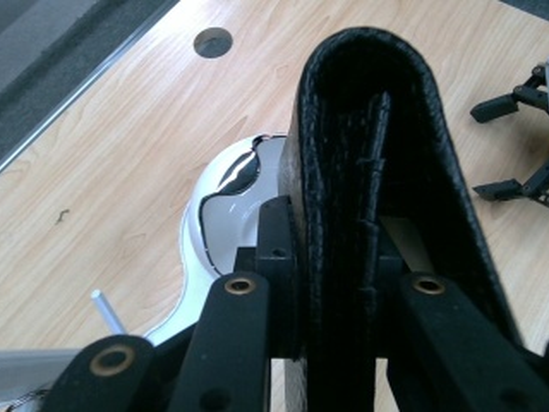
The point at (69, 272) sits 0.373 m from the camera.
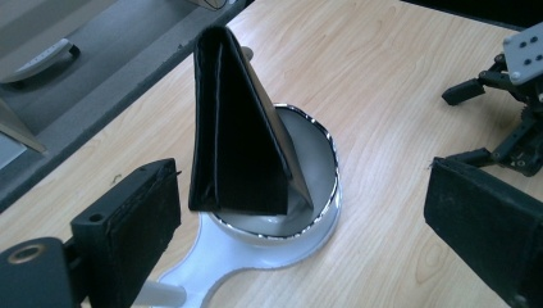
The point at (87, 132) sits 1.211 m from the camera.
